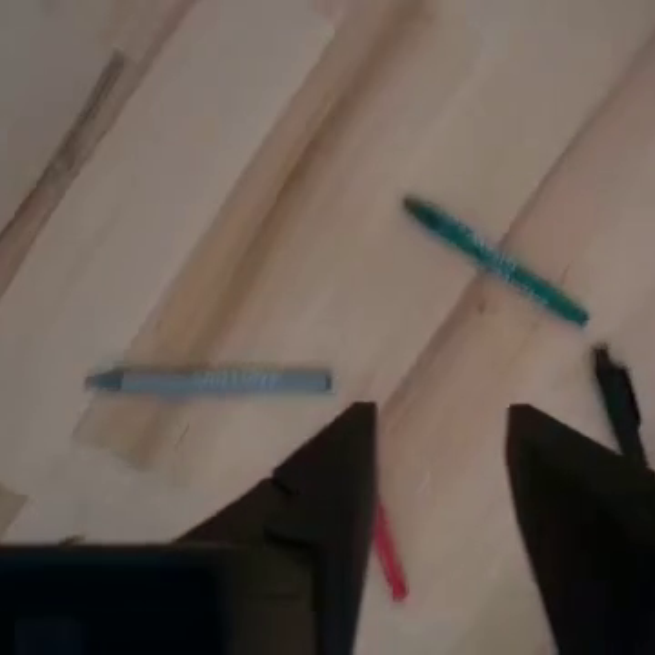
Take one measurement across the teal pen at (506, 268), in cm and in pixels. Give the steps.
True span ≈ 8.9 cm
Edges: (404, 199), (585, 322)
Apparent span = √((585 − 404)² + (322 − 199)²) = 219 px
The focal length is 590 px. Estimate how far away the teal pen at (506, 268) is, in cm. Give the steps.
Depth = focal length × true span ÷ apparent span = 590 × 8.9 ÷ 219 = 24.0 cm
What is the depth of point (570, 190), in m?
0.230
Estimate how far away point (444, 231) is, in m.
0.221
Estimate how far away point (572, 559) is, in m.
0.077
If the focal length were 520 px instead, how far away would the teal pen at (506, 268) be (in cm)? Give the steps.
Depth = focal length × true span ÷ apparent span = 520 × 8.9 ÷ 219 = 21.1 cm
